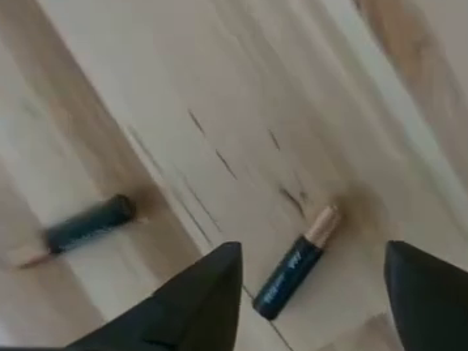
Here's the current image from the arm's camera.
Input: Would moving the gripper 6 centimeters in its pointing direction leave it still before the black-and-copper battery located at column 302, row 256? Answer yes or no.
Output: no
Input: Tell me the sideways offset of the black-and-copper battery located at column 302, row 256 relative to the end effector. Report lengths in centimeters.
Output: left by 0.3 centimeters
